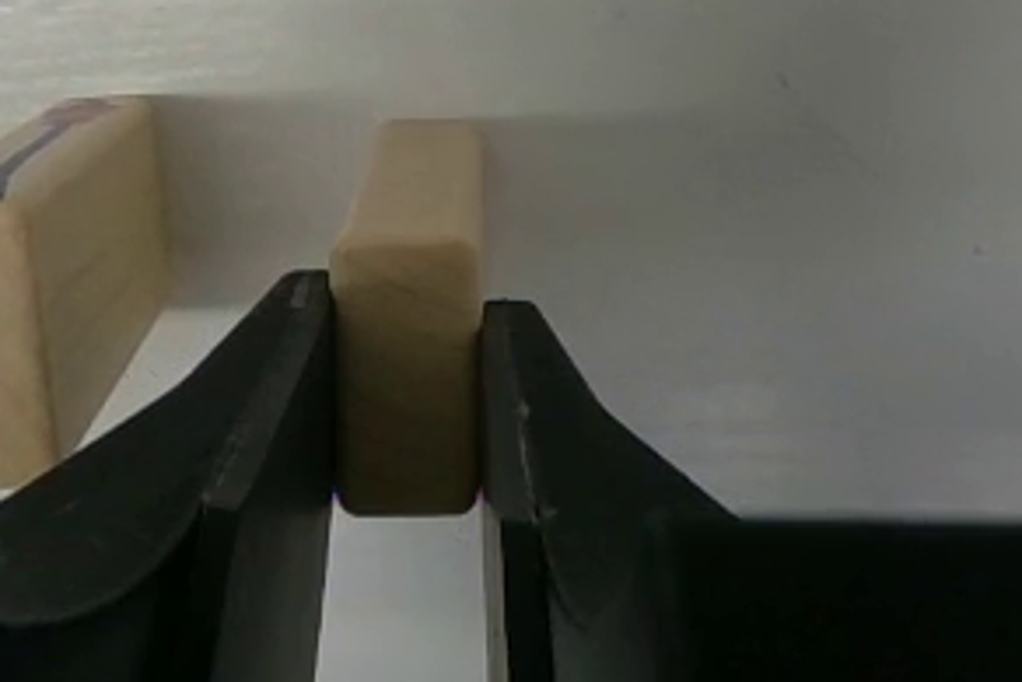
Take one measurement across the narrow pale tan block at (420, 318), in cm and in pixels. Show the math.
Actual size ≈ 1.4 cm
Endpoints: (337, 318), (481, 318)
Apparent size = 481 − 337 = 144 px
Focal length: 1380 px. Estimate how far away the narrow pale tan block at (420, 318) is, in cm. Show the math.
Depth = focal length × actual size / apparent size = 1380 × 1.4 / 144 = 13.4 cm
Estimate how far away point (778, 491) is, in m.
0.203
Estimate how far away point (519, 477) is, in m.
0.093
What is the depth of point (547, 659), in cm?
3.2
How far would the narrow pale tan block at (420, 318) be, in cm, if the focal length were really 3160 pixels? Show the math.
Depth = focal length × actual size / apparent size = 3160 × 1.4 / 144 = 30.7 cm
